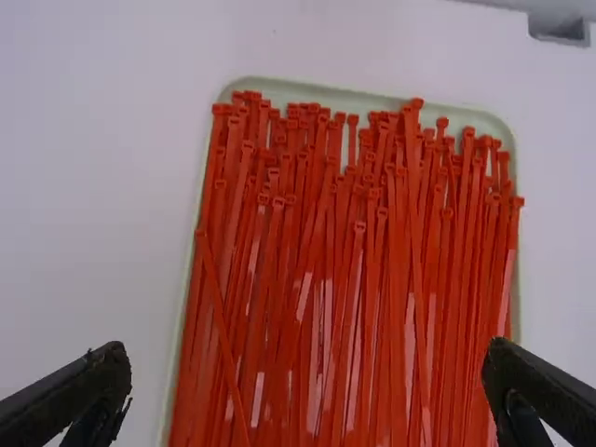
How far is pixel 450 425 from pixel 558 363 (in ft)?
0.353

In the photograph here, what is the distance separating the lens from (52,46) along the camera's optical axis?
0.302 metres

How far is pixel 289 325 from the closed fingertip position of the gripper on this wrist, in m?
0.179

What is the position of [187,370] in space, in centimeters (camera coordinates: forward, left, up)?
(25.7, 8.4, -10.2)

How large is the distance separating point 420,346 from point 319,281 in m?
0.092

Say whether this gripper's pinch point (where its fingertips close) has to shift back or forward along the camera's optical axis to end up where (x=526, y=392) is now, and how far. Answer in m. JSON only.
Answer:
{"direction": "back", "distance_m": 0.018}

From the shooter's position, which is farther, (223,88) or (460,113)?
(460,113)

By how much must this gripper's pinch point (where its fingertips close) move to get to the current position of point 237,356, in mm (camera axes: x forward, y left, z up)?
(168, 50, -59)

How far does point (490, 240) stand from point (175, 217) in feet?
0.846

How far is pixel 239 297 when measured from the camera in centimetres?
27.1

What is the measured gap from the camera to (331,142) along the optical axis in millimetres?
308

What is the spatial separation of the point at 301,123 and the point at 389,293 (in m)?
0.157

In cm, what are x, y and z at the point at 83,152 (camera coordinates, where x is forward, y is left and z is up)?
(28.5, 17.6, 5.9)

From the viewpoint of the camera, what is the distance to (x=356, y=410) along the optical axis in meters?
0.265

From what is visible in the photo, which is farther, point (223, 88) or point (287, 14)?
point (287, 14)

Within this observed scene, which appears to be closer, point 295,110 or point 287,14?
point 295,110

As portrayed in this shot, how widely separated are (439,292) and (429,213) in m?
0.065

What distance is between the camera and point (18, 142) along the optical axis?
281 millimetres

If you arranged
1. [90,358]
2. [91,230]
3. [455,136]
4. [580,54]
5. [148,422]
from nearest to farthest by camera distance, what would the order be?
[90,358]
[148,422]
[91,230]
[455,136]
[580,54]

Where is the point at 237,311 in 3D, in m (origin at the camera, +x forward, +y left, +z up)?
(0.269, 0.051, -0.063)

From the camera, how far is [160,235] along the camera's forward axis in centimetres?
27.8

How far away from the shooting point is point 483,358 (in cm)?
29.0

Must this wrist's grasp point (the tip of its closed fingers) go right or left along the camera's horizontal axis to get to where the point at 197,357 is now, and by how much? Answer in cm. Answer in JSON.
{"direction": "left", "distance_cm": 7.8}

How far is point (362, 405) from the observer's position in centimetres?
26.3

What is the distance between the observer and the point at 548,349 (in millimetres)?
296

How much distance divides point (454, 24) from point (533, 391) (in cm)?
37.8

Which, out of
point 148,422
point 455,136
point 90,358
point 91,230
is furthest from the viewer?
point 455,136
